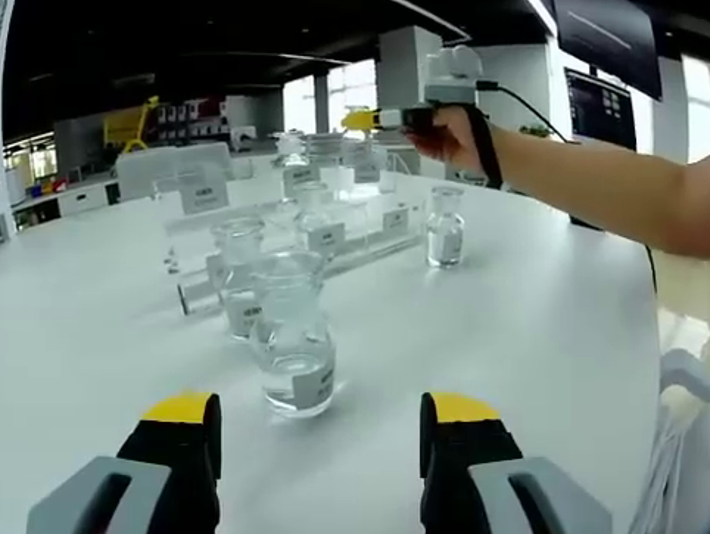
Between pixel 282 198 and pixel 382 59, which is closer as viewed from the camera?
pixel 282 198

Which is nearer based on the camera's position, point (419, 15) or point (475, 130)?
point (475, 130)

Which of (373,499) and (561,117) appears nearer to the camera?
(373,499)

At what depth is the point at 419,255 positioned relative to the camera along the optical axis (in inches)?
15.50

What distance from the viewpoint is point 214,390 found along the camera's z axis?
7.02 inches

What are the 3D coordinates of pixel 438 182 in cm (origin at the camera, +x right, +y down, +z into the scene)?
(27.5, -26.9, 96.2)

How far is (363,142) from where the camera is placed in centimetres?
40.5

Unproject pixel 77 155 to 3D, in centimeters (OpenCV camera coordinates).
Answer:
(-431.6, -168.3, 318.4)

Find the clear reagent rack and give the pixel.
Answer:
(324, 239)

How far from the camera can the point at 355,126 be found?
1.233 ft

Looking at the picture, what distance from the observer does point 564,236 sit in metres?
0.469

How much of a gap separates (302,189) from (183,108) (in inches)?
216.00

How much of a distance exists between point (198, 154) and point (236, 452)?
1107mm

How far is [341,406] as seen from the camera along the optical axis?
17.6 centimetres

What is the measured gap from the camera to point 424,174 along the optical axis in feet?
13.159

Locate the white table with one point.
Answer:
[44, 372]

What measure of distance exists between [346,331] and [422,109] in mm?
267

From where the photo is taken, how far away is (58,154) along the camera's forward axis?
292.0cm

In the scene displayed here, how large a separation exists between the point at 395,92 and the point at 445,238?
427.3 centimetres

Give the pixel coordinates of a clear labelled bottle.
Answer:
(292, 335)
